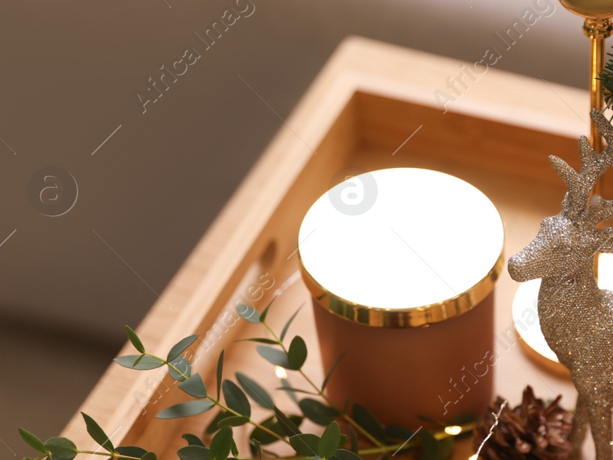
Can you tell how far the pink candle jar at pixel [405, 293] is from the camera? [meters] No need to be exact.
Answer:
Somewhere near 0.64 meters.
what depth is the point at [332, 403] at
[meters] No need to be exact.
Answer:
Close to 0.69 meters.
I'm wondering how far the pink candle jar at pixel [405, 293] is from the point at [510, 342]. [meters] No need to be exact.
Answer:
0.10 meters
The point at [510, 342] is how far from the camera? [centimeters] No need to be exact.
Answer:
73 centimeters, roughly.
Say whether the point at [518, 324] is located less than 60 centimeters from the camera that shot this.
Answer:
Nope.
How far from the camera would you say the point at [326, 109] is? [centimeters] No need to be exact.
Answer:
Maybe 80 centimeters.
